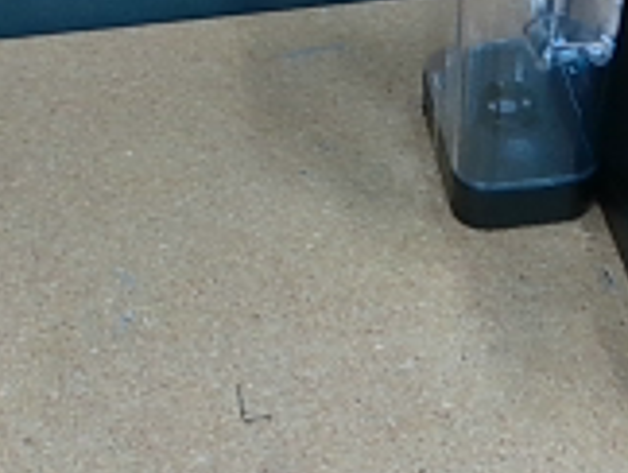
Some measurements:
<question>Are the camera and point (552, 315) separated by more than 1000 mm? Reply YES or NO.</question>
<answer>NO.</answer>
<question>Which is at a greater distance from the camera, point (137, 17) or point (71, 370)?</question>
<answer>Point (137, 17).</answer>
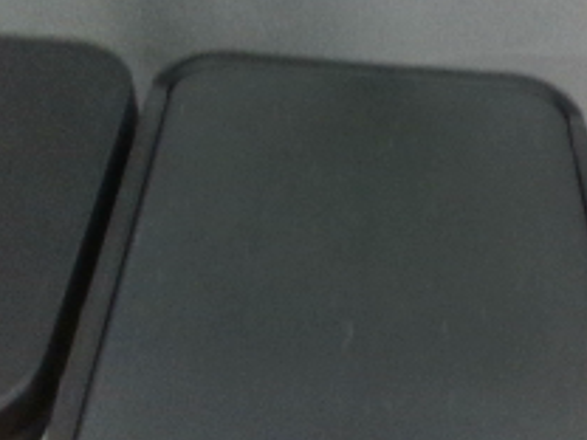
<question>Are the camera and point (66, 159) separated by more than 500 mm? Reply YES or NO.</question>
<answer>NO.</answer>
<question>Which is at a greater distance from the camera, point (359, 100) or point (258, 427)?</question>
<answer>Point (359, 100).</answer>
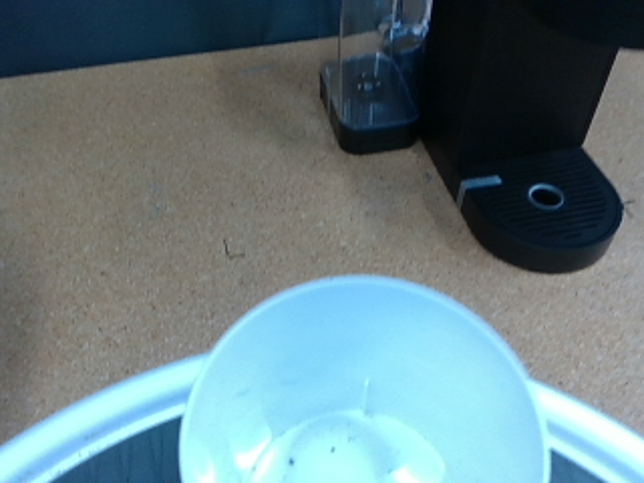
<question>Are the camera and point (481, 178) separated by more than 370 mm? Reply YES or NO.</question>
<answer>YES.</answer>
<question>Which is at a greater distance from the camera, point (592, 71) or point (367, 415)?</question>
<answer>Point (592, 71).</answer>
